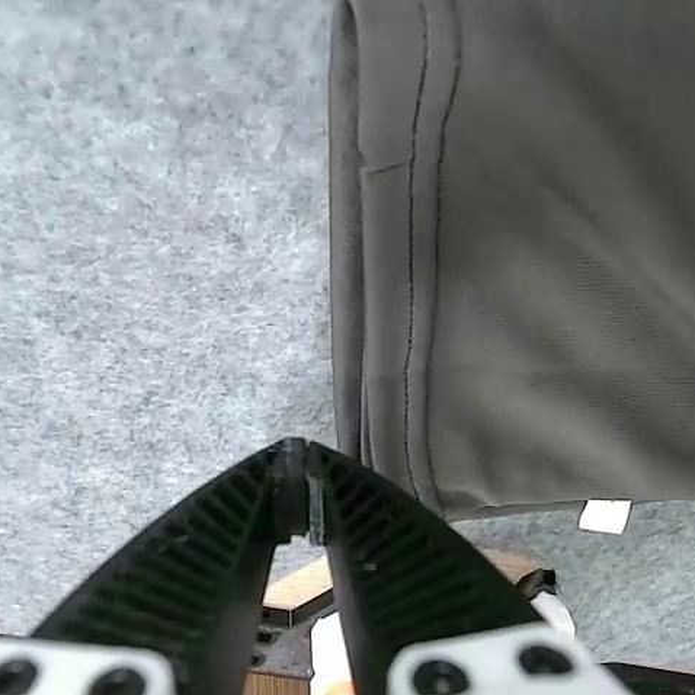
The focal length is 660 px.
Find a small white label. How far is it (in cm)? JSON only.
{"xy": [602, 515], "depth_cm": 23.2}
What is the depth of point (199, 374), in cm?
18.5
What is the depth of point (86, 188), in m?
0.15
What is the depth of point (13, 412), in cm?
18.8
